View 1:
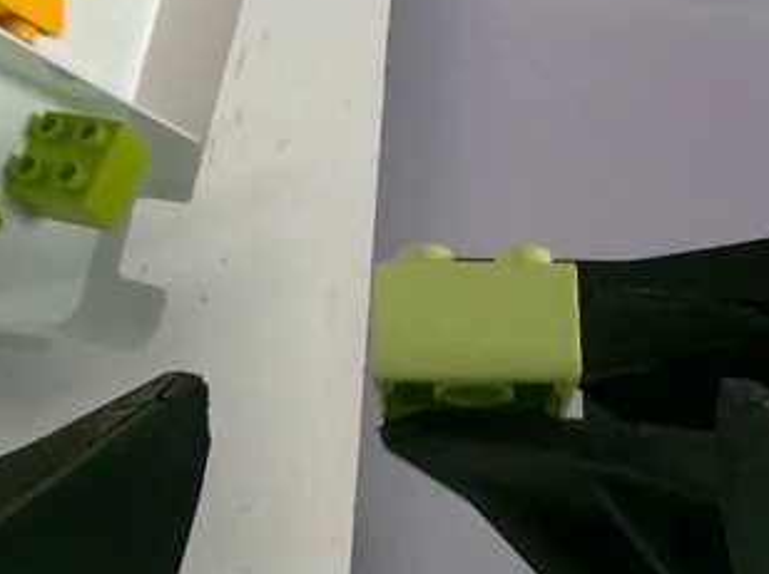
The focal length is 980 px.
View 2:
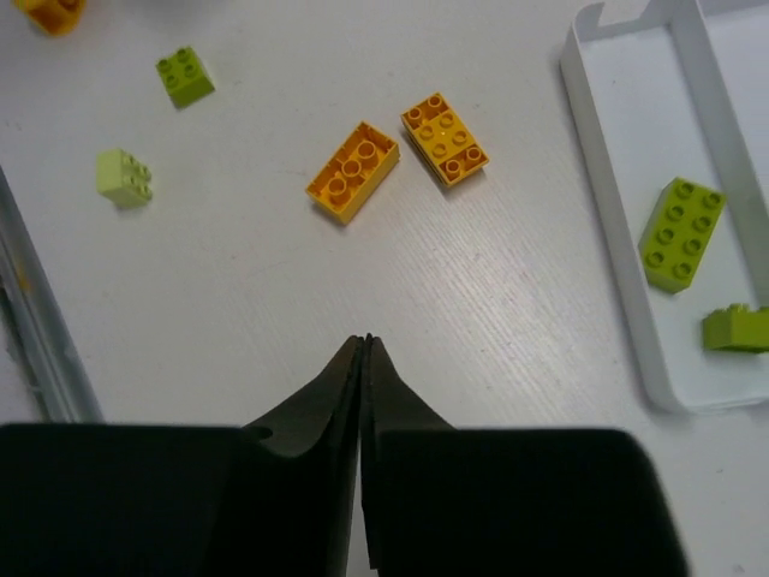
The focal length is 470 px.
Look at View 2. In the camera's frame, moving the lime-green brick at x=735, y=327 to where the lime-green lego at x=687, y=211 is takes 0.8 cm left, 6.9 cm up and 2.9 cm forward.
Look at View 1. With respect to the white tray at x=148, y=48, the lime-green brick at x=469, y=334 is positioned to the right in the frame.
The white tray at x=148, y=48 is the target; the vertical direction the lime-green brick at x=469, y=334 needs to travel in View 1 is up.
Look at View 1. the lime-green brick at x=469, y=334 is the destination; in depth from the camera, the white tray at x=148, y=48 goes closer
